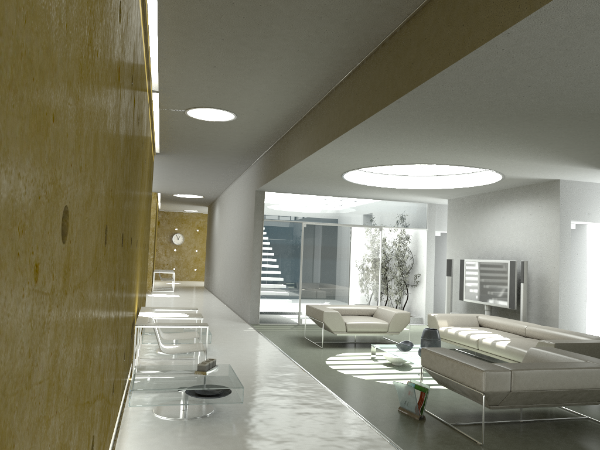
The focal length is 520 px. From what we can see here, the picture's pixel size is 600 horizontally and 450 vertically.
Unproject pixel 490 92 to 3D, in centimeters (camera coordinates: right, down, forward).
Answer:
(146, -101, 397)

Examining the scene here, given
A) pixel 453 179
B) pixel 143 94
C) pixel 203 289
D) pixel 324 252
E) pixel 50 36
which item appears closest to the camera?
pixel 50 36

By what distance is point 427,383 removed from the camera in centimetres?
597

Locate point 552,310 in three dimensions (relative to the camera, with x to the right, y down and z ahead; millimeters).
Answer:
(3770, 1283, 7766)

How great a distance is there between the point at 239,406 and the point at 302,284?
6.00 m

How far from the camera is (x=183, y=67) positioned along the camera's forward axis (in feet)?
17.6

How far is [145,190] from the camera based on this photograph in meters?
6.48

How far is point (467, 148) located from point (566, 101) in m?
1.85

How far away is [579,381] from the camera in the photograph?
4.23 metres

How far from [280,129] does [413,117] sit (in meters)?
3.45

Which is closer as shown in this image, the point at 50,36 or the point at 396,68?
the point at 50,36

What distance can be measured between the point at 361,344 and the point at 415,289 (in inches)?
152

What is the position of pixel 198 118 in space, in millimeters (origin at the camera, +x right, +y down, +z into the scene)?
(-1451, -1518, 7415)

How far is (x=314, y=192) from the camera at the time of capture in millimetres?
10522

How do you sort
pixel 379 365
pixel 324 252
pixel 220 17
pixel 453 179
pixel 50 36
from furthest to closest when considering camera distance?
pixel 324 252 > pixel 453 179 > pixel 379 365 > pixel 220 17 > pixel 50 36

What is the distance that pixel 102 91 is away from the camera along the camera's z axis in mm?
1876

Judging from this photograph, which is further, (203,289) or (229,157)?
(203,289)

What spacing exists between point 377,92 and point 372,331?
4550mm

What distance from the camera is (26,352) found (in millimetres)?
979

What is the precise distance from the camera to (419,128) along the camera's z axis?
5.13m

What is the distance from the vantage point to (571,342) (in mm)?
5693

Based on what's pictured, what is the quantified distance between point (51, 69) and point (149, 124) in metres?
5.79
